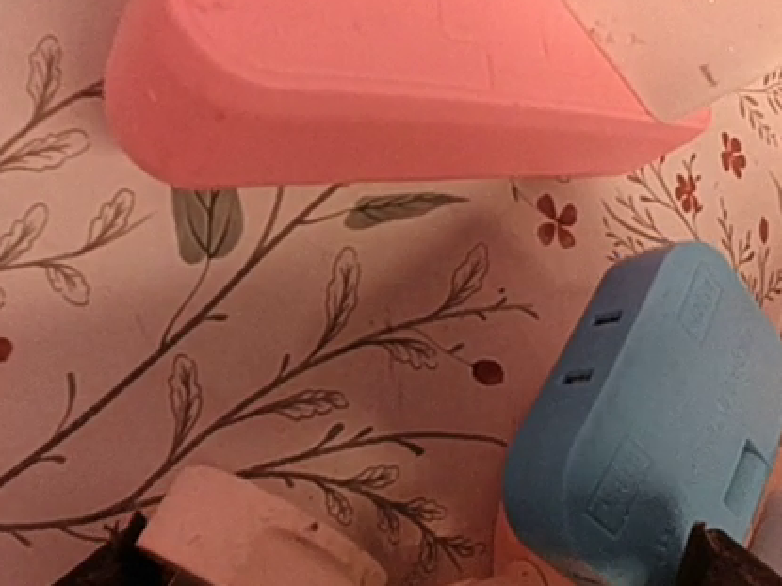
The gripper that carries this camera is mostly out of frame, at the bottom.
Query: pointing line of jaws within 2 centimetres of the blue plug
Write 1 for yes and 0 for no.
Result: 0
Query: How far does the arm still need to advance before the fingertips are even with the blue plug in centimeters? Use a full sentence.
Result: The blue plug lies ahead of the gripper tips, along the gripper axis, by 1.4 centimetres.
